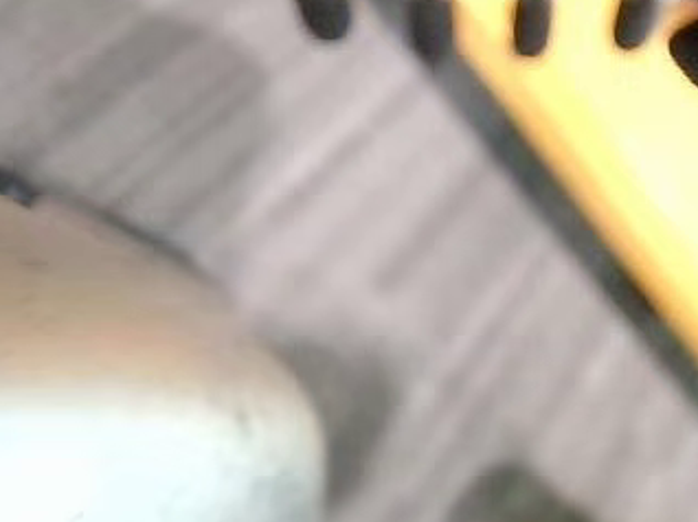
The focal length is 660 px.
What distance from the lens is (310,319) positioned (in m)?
0.60

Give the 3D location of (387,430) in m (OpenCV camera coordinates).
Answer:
(0.039, 0.155, 0.640)

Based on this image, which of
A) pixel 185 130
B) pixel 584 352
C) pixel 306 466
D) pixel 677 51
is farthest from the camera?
pixel 584 352

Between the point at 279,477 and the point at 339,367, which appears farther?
the point at 339,367

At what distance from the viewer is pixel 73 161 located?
20.72 inches

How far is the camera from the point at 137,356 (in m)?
0.15

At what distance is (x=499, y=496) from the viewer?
27.40 inches

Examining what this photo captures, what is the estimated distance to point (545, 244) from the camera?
0.69 metres

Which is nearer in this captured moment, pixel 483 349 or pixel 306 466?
pixel 306 466

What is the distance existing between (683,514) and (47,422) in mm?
869

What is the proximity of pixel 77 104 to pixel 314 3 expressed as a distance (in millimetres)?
432

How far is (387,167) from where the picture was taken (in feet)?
2.02

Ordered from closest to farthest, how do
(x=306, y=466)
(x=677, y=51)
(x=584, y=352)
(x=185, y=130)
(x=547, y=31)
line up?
1. (x=677, y=51)
2. (x=547, y=31)
3. (x=306, y=466)
4. (x=185, y=130)
5. (x=584, y=352)

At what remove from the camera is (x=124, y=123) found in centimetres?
53.5

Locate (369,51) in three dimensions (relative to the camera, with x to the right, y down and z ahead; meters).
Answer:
(0.020, -0.193, 0.600)

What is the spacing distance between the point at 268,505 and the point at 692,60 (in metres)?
0.11

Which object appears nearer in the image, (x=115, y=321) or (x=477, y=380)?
(x=115, y=321)

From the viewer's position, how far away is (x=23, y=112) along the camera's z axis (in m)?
0.51

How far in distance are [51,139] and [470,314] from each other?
39.3cm

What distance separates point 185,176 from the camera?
555 mm

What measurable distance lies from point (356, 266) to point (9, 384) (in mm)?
495

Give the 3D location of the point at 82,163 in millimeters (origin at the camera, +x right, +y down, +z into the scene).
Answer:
(-194, -75, 528)

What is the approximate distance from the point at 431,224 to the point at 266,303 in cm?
17.0
